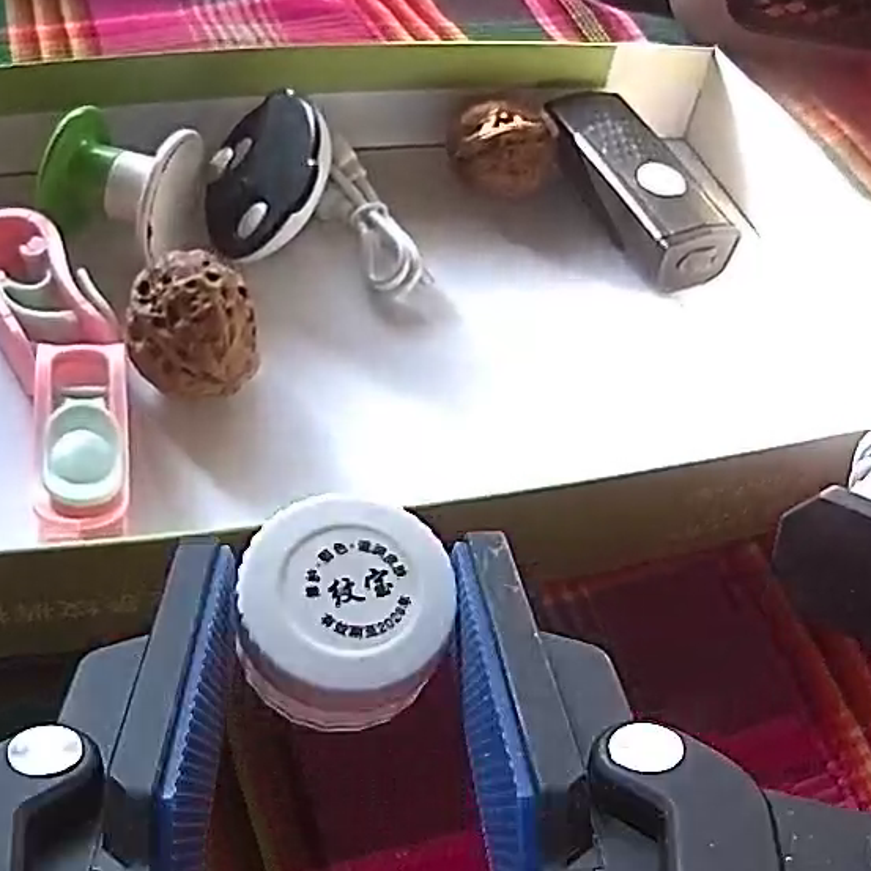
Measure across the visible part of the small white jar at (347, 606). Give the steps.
True size ≈ 2.9 cm
Edges: (347, 498), (347, 731)
Apparent size = 731 - 498 = 233 px
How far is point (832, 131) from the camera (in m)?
0.33
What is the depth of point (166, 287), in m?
0.20
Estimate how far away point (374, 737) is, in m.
0.16
